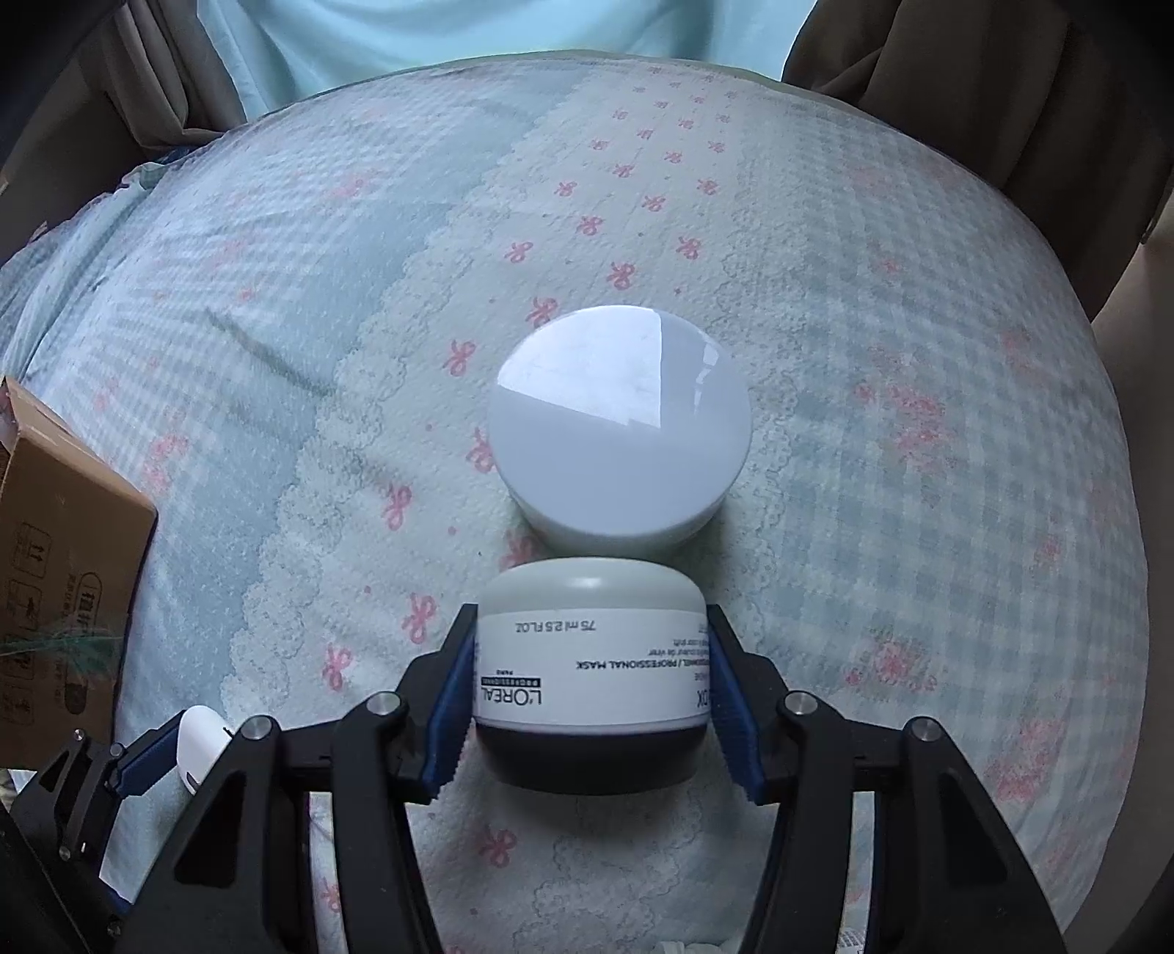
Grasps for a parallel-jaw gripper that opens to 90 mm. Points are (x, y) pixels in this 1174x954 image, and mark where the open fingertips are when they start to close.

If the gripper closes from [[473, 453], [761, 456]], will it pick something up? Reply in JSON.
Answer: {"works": true}

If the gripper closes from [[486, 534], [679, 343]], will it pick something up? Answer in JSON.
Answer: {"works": true}

